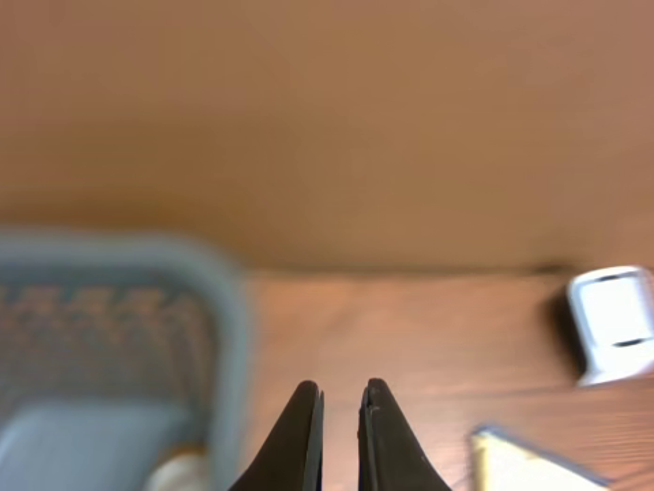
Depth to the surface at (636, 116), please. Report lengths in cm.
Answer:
39.8 centimetres.
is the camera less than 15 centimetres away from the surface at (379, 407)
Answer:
Yes.
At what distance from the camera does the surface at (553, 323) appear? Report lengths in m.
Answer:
0.571 metres.
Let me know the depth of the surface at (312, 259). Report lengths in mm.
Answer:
596 millimetres.
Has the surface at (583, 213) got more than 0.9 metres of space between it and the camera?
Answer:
No.
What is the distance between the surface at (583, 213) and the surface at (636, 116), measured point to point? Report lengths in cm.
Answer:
15.0 centimetres.
